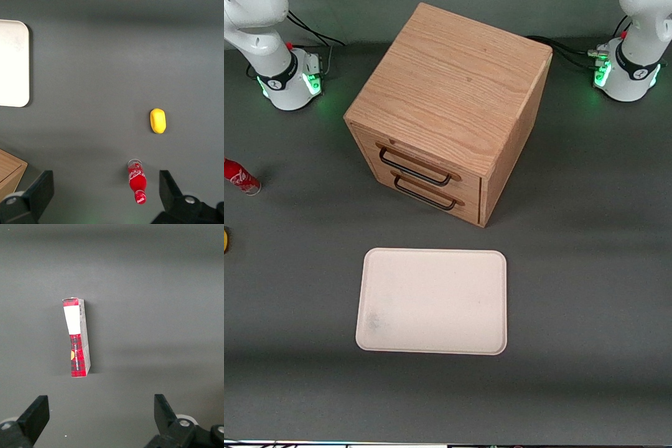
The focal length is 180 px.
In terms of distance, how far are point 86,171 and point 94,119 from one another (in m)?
0.20

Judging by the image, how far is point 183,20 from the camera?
548mm

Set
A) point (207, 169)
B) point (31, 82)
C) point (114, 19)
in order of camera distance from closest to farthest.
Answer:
1. point (114, 19)
2. point (31, 82)
3. point (207, 169)

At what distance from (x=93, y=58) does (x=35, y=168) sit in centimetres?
43.7

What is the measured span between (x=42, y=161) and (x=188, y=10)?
692 mm

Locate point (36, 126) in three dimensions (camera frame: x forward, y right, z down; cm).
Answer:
(61.8, -25.9, 5.0)

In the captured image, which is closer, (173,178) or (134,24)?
(134,24)

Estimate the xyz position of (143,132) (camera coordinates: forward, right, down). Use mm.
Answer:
(614, 108, 71)

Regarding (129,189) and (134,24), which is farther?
(129,189)

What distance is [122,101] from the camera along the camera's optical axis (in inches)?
23.49

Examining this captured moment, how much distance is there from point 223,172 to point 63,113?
23.77 inches

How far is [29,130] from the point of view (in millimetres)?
621

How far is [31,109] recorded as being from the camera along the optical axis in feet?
2.00

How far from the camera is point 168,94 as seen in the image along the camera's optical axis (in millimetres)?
590

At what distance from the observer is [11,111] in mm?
611

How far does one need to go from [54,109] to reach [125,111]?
0.785 ft

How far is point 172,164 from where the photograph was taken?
63.2cm

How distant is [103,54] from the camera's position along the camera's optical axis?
571 mm

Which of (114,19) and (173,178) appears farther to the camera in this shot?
(173,178)

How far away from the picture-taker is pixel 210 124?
0.60 metres

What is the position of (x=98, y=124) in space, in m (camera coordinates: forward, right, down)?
(0.612, -0.047, 0.044)

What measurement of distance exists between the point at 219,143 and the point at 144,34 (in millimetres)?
449

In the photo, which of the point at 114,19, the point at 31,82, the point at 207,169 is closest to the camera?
the point at 114,19
